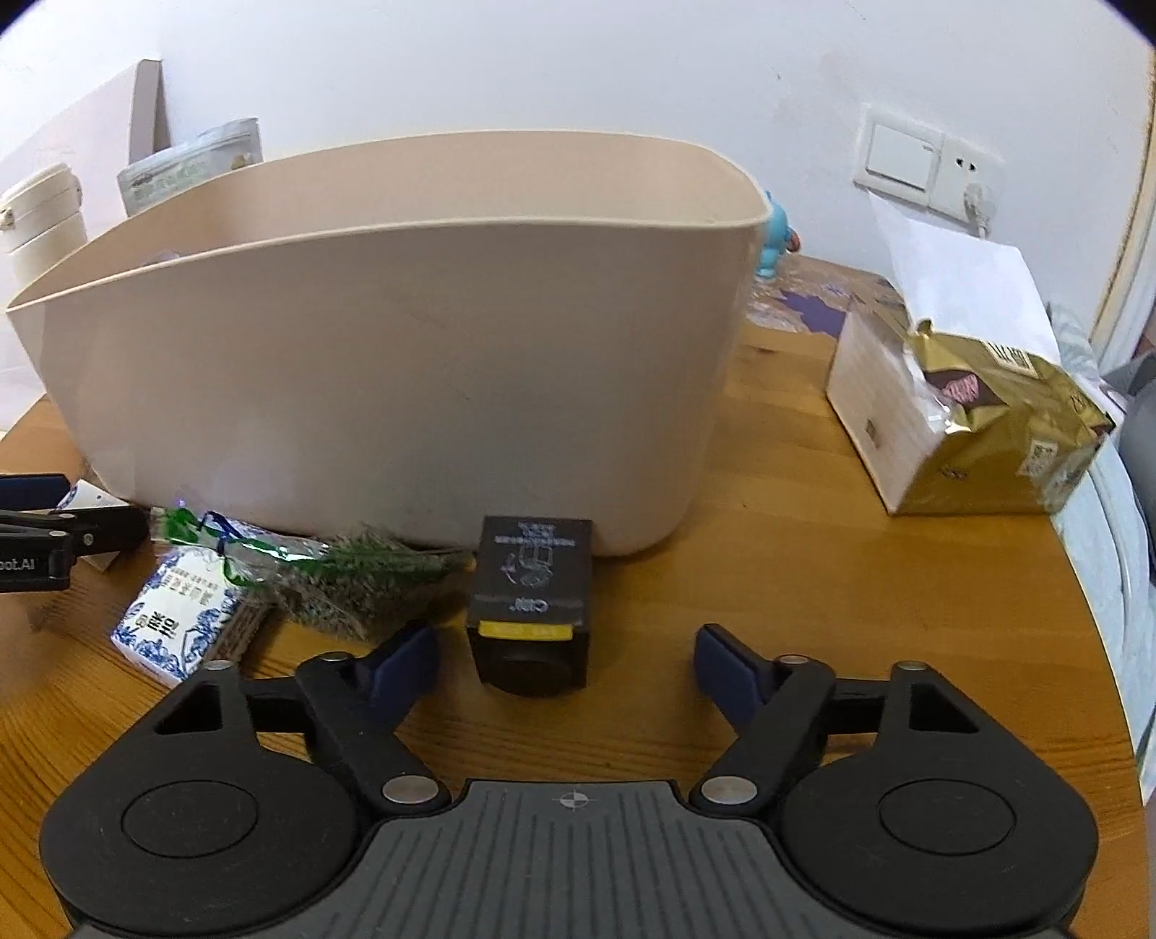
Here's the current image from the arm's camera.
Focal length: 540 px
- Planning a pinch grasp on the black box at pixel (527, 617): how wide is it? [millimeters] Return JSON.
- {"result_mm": 31}
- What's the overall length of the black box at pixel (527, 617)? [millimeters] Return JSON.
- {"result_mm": 51}
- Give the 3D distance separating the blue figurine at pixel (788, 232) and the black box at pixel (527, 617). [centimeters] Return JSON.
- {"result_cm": 39.8}
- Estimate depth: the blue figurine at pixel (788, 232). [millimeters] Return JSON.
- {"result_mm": 377}
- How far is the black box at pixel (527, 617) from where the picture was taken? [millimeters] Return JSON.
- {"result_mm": 135}
